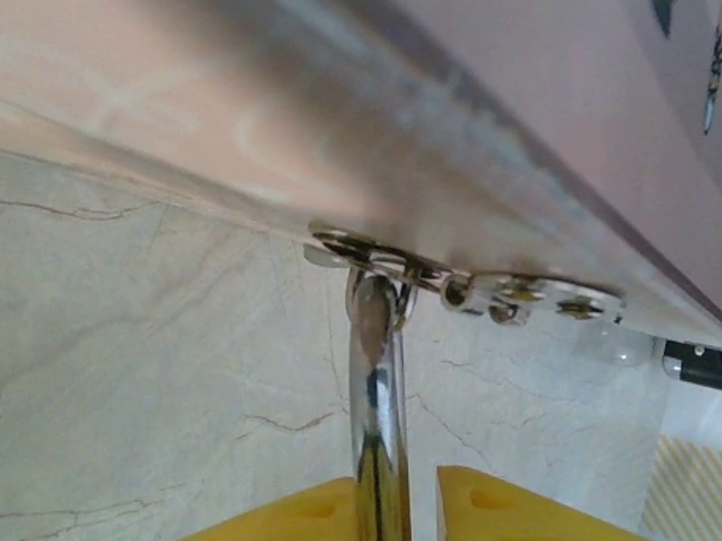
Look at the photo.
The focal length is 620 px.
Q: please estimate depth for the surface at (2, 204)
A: 92mm
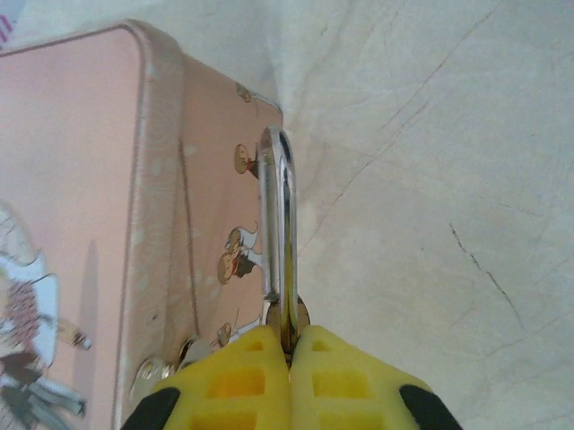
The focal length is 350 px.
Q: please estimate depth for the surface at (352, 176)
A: 162mm
